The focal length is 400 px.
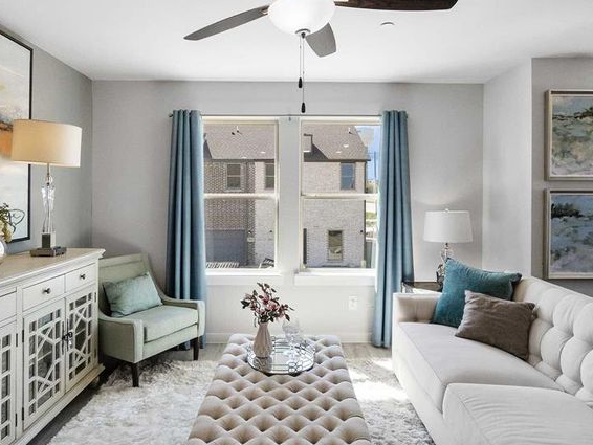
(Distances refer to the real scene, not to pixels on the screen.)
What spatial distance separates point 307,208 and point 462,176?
157cm

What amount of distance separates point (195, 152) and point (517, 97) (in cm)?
290

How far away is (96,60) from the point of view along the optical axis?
10.6 ft

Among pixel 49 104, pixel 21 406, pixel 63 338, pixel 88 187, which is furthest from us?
pixel 88 187

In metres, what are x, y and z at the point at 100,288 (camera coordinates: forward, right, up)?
(3.31, -1.61, -0.54)

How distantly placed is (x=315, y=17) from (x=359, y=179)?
8.63 ft

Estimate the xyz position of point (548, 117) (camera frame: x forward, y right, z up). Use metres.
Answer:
(3.25, 2.02, 0.85)

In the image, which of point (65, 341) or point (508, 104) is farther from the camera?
point (508, 104)

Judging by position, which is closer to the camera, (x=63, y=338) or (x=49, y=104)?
(x=63, y=338)

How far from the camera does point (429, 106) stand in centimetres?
397

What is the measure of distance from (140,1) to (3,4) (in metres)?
0.81

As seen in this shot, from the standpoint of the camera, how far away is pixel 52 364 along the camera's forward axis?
248cm

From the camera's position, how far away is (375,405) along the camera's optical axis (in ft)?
9.17

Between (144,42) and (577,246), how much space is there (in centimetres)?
373

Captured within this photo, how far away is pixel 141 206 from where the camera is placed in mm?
3930

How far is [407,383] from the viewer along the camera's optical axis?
9.23 feet

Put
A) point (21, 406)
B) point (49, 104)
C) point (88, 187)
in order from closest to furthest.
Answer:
point (21, 406)
point (49, 104)
point (88, 187)

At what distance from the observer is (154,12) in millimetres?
2362

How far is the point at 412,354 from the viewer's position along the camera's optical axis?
2664mm

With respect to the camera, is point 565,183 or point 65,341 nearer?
point 65,341

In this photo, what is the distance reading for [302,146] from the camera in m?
4.03

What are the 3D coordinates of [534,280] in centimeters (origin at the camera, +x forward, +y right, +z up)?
(287, 166, -40)

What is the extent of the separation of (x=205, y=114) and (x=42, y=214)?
168 centimetres
